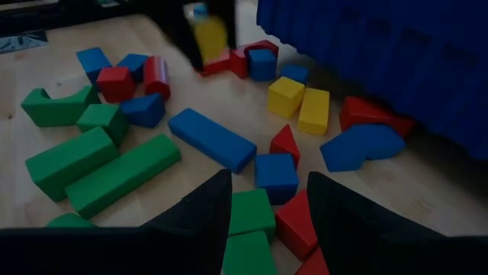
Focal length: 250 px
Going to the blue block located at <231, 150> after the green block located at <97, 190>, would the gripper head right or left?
right
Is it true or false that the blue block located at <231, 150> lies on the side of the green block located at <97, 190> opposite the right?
false
